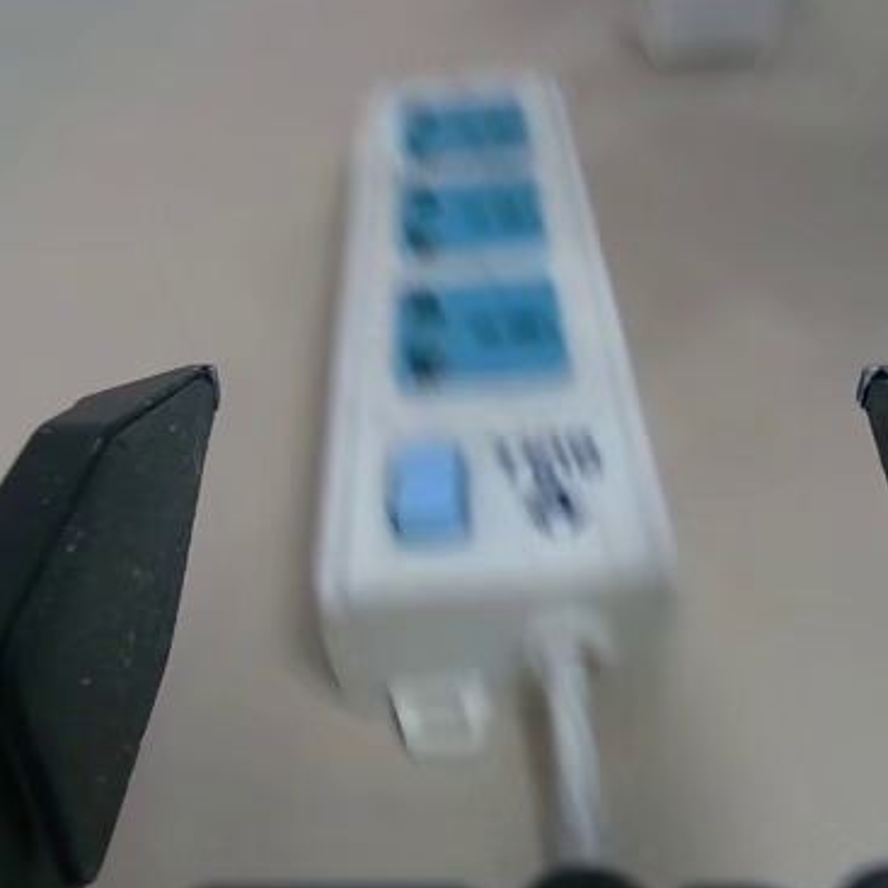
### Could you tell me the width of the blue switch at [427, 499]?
about 12 mm

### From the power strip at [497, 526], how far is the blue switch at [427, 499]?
about 12 mm

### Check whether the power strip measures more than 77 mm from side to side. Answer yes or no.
no

